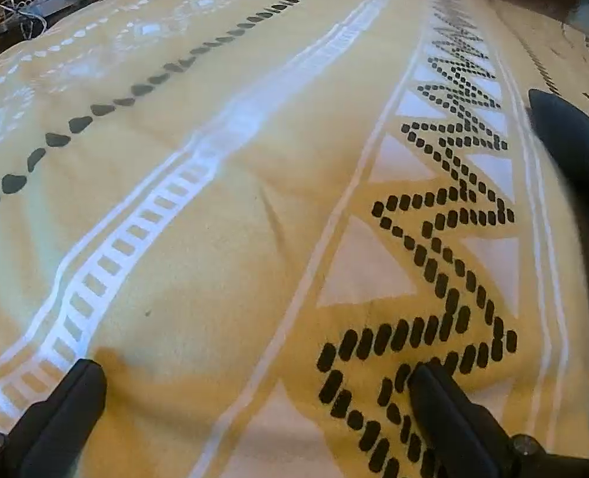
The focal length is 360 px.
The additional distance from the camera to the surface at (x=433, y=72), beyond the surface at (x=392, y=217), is 12 centimeters.
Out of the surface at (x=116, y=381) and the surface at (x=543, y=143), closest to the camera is the surface at (x=116, y=381).
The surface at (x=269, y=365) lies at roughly 10 centimeters from the camera.
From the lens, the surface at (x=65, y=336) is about 10 centimeters away.
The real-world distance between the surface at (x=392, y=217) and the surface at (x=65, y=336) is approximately 13 centimeters.
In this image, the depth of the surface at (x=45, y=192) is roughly 14 centimeters.
